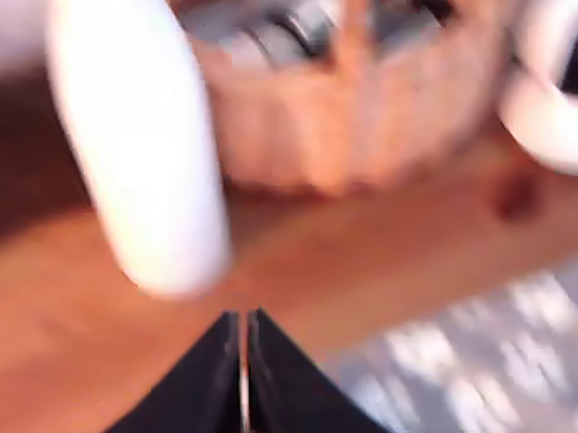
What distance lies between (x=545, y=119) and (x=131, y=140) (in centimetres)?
28.0

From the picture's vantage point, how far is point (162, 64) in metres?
0.327

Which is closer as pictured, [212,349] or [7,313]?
[212,349]

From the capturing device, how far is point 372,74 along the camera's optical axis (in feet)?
1.380

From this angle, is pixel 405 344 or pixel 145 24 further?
pixel 405 344

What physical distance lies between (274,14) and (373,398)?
24.1cm

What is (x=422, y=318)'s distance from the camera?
459mm

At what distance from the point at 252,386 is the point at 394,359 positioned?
1.124 ft

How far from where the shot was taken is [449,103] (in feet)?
1.534

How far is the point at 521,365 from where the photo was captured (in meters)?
0.439

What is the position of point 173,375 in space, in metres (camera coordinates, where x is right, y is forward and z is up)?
(-0.016, 0.107, -0.022)

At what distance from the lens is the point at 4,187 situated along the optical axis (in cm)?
52.2

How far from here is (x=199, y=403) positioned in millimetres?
99

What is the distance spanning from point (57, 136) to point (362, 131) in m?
0.235

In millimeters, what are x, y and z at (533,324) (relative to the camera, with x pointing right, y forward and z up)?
(135, 453, -60)

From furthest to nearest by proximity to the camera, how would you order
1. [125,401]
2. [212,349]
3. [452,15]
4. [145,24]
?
[452,15] > [125,401] > [145,24] > [212,349]

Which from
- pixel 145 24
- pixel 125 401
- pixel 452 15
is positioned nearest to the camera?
pixel 145 24

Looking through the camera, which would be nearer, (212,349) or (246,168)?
(212,349)

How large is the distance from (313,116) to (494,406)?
0.182m

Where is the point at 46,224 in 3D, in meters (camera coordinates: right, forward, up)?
(-0.165, 0.507, -0.006)

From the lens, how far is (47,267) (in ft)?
1.599

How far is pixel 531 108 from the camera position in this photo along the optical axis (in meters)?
0.508

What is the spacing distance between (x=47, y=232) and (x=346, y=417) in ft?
1.446
